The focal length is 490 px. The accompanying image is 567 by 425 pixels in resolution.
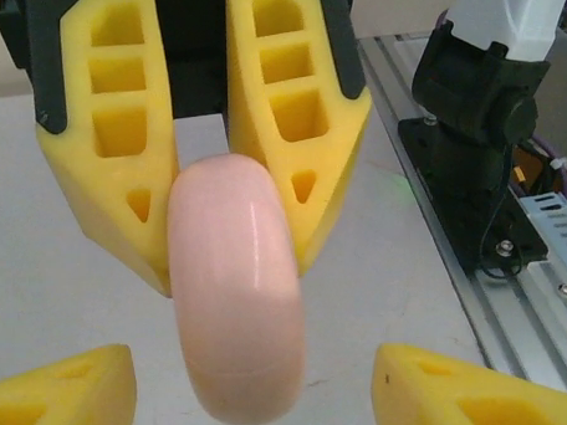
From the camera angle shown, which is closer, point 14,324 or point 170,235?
point 170,235

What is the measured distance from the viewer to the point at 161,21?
0.424 ft

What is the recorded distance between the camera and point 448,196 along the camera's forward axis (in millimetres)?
453

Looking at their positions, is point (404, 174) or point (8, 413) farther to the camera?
point (404, 174)

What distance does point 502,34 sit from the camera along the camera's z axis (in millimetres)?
337

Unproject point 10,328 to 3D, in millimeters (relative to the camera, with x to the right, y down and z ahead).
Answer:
(-219, 94, 380)

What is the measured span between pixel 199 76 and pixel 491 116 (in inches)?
11.18

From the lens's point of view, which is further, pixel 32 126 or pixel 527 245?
pixel 32 126

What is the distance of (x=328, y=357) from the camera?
359 mm

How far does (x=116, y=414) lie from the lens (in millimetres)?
79

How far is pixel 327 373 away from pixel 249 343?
0.972 feet

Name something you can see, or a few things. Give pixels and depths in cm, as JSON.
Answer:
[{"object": "aluminium rail", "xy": [556, 262], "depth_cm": 41.2}]

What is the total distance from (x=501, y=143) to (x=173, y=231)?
1.174 ft

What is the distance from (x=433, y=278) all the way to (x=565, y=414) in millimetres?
350

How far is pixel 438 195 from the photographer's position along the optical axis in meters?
0.46

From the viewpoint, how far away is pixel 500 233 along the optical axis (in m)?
0.42

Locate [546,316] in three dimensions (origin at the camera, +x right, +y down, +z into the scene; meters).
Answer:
(0.194, 0.076, 0.379)

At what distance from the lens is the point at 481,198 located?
0.44m
